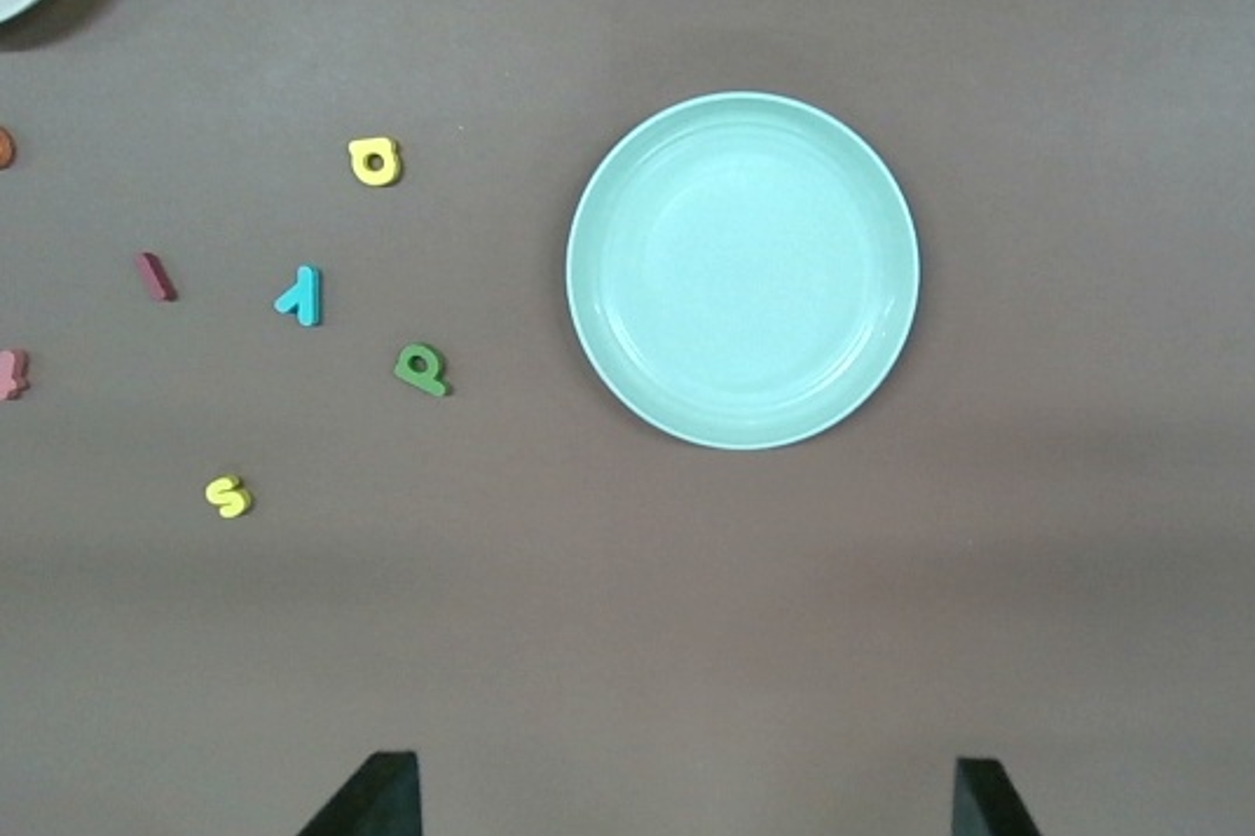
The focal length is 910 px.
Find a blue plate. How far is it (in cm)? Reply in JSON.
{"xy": [741, 247], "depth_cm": 52.6}
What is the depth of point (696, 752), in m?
0.620
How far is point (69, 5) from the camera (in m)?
0.493
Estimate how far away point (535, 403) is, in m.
0.555
